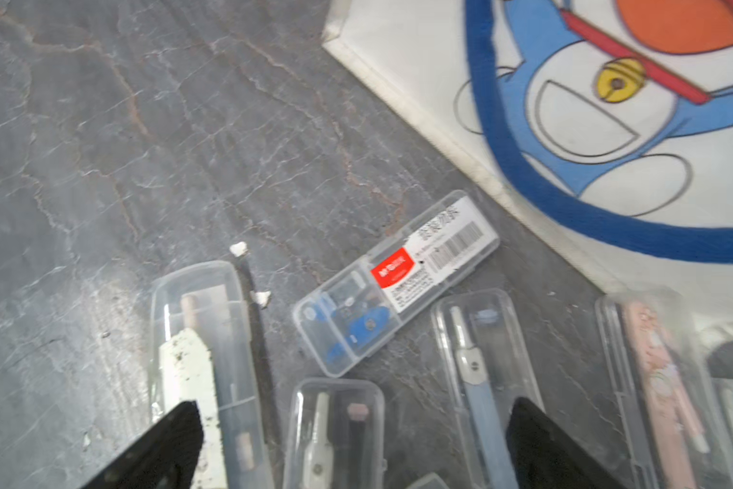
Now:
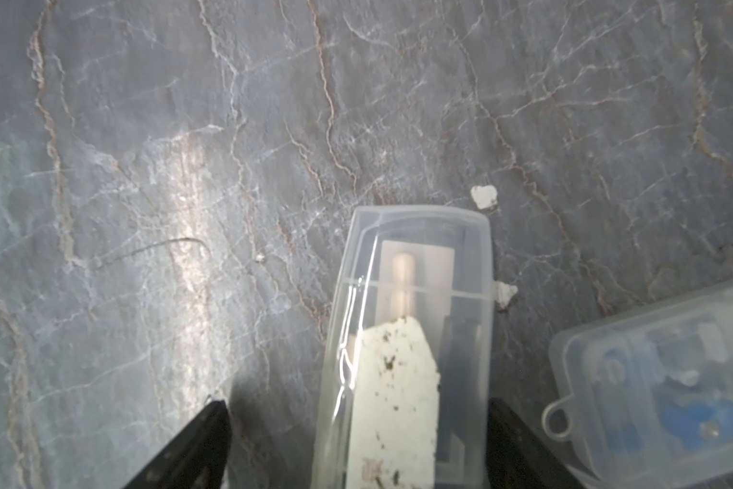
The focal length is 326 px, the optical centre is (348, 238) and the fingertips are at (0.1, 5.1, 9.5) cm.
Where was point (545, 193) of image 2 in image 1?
[273, 235]
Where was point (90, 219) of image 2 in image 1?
out of view
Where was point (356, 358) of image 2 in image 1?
[160, 361]
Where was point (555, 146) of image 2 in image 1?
[273, 208]
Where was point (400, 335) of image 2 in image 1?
[182, 339]
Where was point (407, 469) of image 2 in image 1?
[200, 409]
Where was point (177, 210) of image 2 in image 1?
[42, 325]
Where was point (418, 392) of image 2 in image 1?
[199, 365]
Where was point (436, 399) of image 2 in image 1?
[210, 365]
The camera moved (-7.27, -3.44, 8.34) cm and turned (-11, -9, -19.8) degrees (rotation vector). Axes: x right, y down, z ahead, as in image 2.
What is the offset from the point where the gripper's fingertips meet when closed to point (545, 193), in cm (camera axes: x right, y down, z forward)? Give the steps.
In image 1: (273, 235)
Lens distortion: small
With the camera's turn undone = (273, 235) rotated by (11, 9, 19.8) degrees = (340, 157)
Shift in x = 340 - 545 = -205 px
Pixels from centre = 340 - 348 = -8 px
Depth = (focal length × move right - pixels from centre × move ahead) / shift = (326 × (-7.27) - (-8) × 8.34) / (-205) = (-2370.02 - (-66.72)) / (-205) = -2303.3 / (-205) = 11.2 cm
Right of the camera = (x - centre x) × depth / focal length = (545 - 348) × 11.2 / 326 = 6.8 cm
Down from the camera = (y - centre y) × depth / focal length = (193 - 238) × 11.2 / 326 = -1.5 cm
Offset = (right, down, depth) - fingertips = (6.8, -1.5, 11.2) - (0.1, 5.1, 9.5) = (6.7, -6.6, 1.7) cm
Between the fingers? no
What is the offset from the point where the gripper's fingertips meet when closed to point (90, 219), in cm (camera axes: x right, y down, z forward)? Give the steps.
In image 1: out of view, so can't triangulate
Depth ≈ 10.5 cm
Right of the camera = (x - centre x) × depth / focal length = (90 - 348) × 10.5 / 326 = -8.3 cm
Down from the camera = (y - centre y) × depth / focal length = (219 - 238) × 10.5 / 326 = -0.6 cm
Offset = (right, down, depth) - fingertips = (-8.3, -0.6, 10.5) - (0.1, 5.1, 9.5) = (-8.4, -5.7, 1.0) cm
Between the fingers? no
